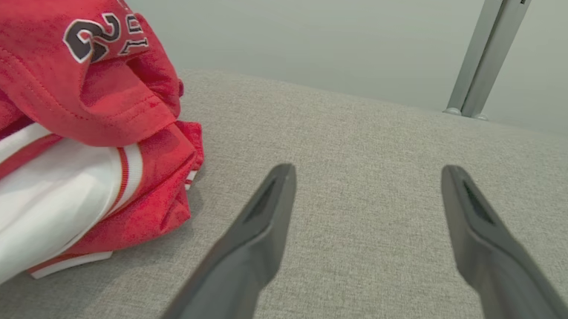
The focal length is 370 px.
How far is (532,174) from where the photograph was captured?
31.2 centimetres

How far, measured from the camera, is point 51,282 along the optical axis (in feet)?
0.73

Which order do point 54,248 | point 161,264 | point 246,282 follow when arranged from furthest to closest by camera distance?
point 161,264, point 54,248, point 246,282

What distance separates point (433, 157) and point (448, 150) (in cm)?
2.4

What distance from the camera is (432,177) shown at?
29.8 cm

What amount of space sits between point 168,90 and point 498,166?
293 mm

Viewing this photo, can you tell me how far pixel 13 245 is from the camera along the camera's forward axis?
16.7 cm

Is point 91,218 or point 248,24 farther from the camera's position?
point 248,24

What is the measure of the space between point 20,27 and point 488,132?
0.40m

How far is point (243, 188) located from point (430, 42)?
517 mm

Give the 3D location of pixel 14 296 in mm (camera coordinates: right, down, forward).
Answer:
(-140, 72, 215)

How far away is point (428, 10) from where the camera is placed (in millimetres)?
599

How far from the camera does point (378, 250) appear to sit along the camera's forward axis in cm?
23.8

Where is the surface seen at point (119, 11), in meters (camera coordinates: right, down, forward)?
(-0.077, -0.071, 0.189)

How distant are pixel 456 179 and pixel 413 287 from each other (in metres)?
0.15

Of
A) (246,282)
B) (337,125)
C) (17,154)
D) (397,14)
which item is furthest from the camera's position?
(397,14)

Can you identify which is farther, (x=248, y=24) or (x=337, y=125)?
(x=248, y=24)

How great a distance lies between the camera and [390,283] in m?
0.22

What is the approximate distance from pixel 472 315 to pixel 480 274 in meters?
0.16

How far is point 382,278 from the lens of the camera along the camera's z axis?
0.725ft

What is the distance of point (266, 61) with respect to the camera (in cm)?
72.5

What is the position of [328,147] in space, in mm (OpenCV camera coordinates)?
(41, -11, 327)
